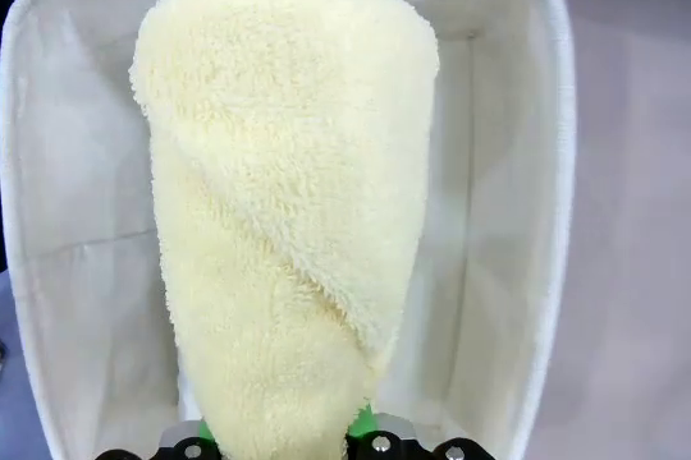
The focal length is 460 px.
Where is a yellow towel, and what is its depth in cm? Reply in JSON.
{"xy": [283, 82], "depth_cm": 8.1}
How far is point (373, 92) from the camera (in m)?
0.083
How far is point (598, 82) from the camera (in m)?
0.227
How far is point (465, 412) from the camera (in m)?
0.259
